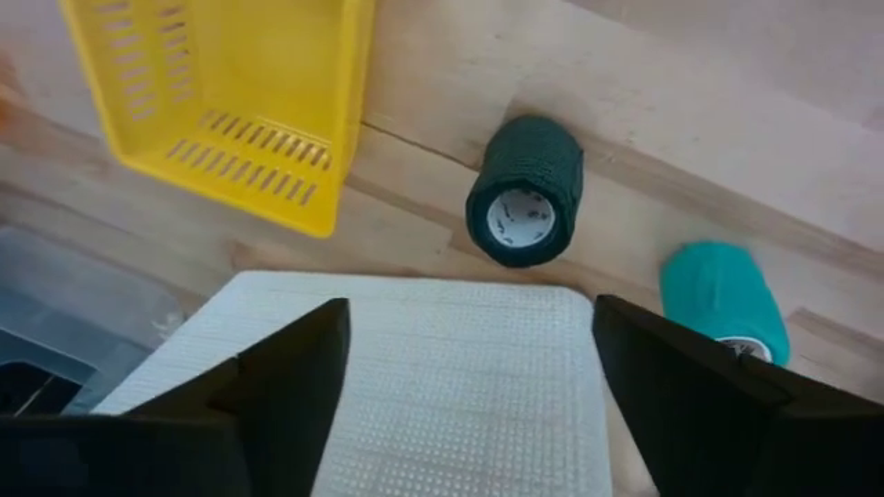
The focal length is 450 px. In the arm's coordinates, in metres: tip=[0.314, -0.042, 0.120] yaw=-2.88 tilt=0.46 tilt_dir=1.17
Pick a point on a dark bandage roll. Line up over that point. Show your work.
Dark bandage roll: at (524, 207)
Spot straight below the gripper: (532, 154)
Gap right in the picture ≈ 0.000 m
Gap up in the picture ≈ -0.026 m
Picture right, in the arm's axes = (cos(yaw), sin(yaw)) = (cos(-2.88), sin(-2.88)) = (-0.966, -0.259)
Picture up, in the arm's axes = (-sin(yaw), cos(yaw)) = (0.259, -0.966)
Move = gap right × picture right + gap up × picture up = 0.000 × (-0.966, -0.259) + (-0.026) × (0.259, -0.966) = (-0.007, 0.025) m
Target = tip + move = (0.314, -0.042) + (-0.007, 0.025) = (0.307, -0.017) m
Length of the move = √((-0.007)² + 0.025²) = 0.026 m
Lined up already (within 0.02 m)? 0.026 ≥ 0.02, so no
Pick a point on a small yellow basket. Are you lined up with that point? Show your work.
Small yellow basket: at (220, 95)
Spot straight below the gripper: (532, 154)
Gap right in the picture ≈ -0.170 m
Gap up in the picture ≈ -0.011 m, ignoring height (the point only appears above the landing spot because of the viewpoint)
Picture right, in the arm's axes = (cos(yaw), sin(yaw)) = (cos(-2.88), sin(-2.88)) = (-0.966, -0.259)
Picture up, in the arm's axes = (-sin(yaw), cos(yaw)) = (0.259, -0.966)
Move = gap right × picture right + gap up × picture up = -0.170 × (-0.966, -0.259) + (-0.011) × (0.259, -0.966) = (0.161, 0.055) m
Target = tip + move = (0.314, -0.042) + (0.161, 0.055) = (0.475, 0.013) m
Length of the move = √(0.161² + 0.055²) = 0.170 m
Lined up (within 0.02 m)? 0.170 ≥ 0.02, so no
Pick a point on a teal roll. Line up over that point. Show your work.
Teal roll: at (721, 298)
Spot straight below the gripper: (532, 154)
Gap right in the picture ≈ 0.093 m
Gap up in the picture ≈ -0.064 m
Picture right, in the arm's axes = (cos(yaw), sin(yaw)) = (cos(-2.88), sin(-2.88)) = (-0.966, -0.259)
Picture up, in the arm's axes = (-sin(yaw), cos(yaw)) = (0.259, -0.966)
Move = gap right × picture right + gap up × picture up = 0.093 × (-0.966, -0.259) + (-0.064) × (0.259, -0.966) = (-0.106, 0.038) m
Target = tip + move = (0.314, -0.042) + (-0.106, 0.038) = (0.208, -0.004) m
Length of the move = √((-0.106)² + 0.038²) = 0.113 m
Lined up already (within 0.02 m)? 0.113 ≥ 0.02, so no
